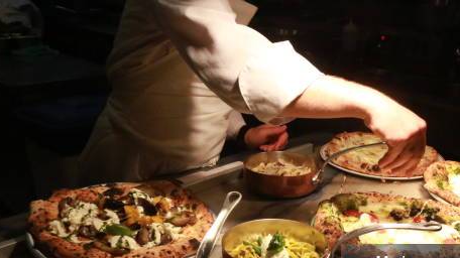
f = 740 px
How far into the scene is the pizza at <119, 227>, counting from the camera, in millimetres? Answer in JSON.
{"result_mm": 1154}
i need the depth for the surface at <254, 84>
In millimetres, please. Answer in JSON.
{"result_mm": 1099}
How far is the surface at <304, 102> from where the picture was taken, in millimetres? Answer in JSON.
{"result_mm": 1110}
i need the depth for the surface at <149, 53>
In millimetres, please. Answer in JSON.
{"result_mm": 1427}
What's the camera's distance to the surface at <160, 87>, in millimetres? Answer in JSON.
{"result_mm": 1462}
